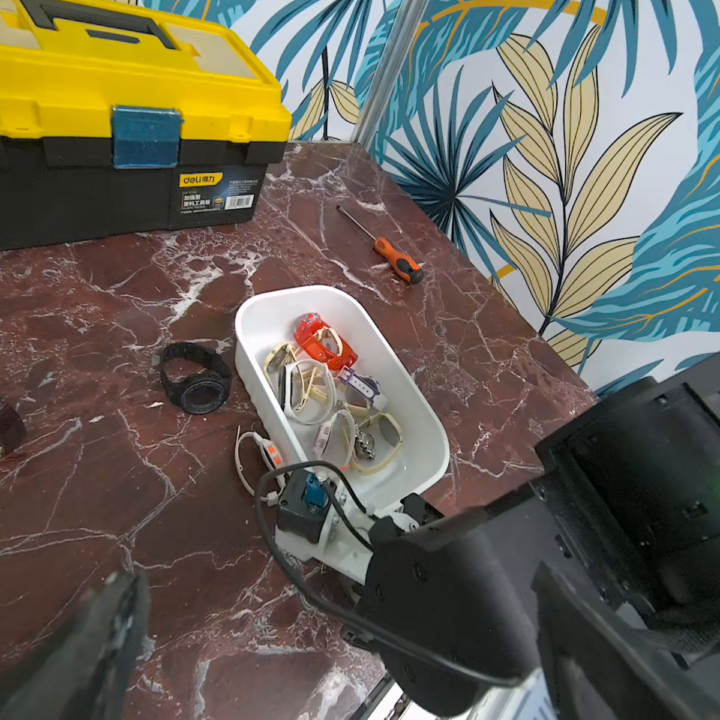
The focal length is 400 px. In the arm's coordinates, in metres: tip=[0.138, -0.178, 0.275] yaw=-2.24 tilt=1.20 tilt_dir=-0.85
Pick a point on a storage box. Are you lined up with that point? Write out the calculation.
Storage box: pixel (94, 118)
Where the gripper would land if lowered vertically: (187, 673)
Offset right in the image ≈ -0.183 m
Offset up in the image ≈ 0.365 m
Image right, in the arm's axes = (cos(yaw), sin(yaw)) = (cos(-2.24), sin(-2.24)) = (-0.620, -0.784)
Image up, in the arm's axes = (-sin(yaw), cos(yaw)) = (0.784, -0.620)
Move = offset right × image right + offset up × image up = -0.183 × (-0.620, -0.784) + 0.365 × (0.784, -0.620) = (0.400, -0.083) m
New position = tip + move = (0.138, -0.178) + (0.400, -0.083) = (0.538, -0.261) m
Distance to move = √(0.400² + (-0.083)²) = 0.409 m
Lined up (within 0.02 m)? 0.409 ≥ 0.02, so no
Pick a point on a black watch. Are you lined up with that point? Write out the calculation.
Black watch: pixel (198, 393)
Where the gripper would land if lowered vertically: (187, 673)
Offset right in the image ≈ -0.039 m (measured parallel to the ground, though from here the point appears right of the landing spot)
Offset up in the image ≈ 0.197 m
Image right, in the arm's axes = (cos(yaw), sin(yaw)) = (cos(-2.24), sin(-2.24)) = (-0.620, -0.784)
Image up, in the arm's axes = (-sin(yaw), cos(yaw)) = (0.784, -0.620)
Move = offset right × image right + offset up × image up = -0.039 × (-0.620, -0.784) + 0.197 × (0.784, -0.620) = (0.179, -0.092) m
New position = tip + move = (0.138, -0.178) + (0.179, -0.092) = (0.317, -0.270) m
Distance to move = √(0.179² + (-0.092)²) = 0.201 m
Lined up (within 0.02 m)? 0.201 ≥ 0.02, so no
